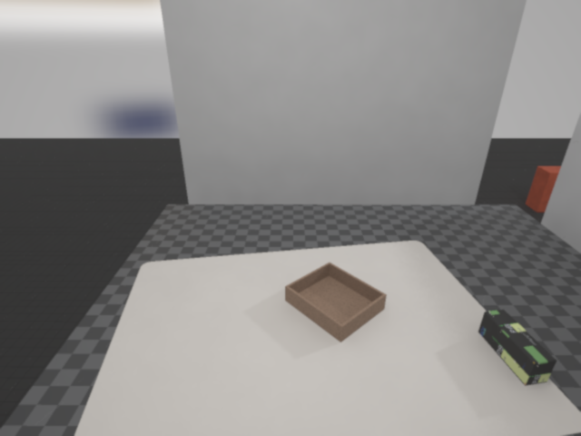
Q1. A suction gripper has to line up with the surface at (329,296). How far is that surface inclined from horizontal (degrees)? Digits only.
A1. 0

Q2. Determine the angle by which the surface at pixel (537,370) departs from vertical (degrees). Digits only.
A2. 0

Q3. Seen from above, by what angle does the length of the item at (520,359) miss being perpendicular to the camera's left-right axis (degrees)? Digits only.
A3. 10

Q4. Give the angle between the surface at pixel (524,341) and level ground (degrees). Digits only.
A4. 0

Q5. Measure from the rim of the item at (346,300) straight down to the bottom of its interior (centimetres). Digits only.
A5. 2.2

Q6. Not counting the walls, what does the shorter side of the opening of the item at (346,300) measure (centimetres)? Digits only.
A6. 8.1

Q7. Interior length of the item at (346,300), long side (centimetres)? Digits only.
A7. 9.5

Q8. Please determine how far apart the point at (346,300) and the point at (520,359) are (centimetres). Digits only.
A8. 20.4

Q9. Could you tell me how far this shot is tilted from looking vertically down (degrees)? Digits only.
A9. 63

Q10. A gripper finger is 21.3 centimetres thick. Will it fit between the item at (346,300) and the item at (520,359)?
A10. No

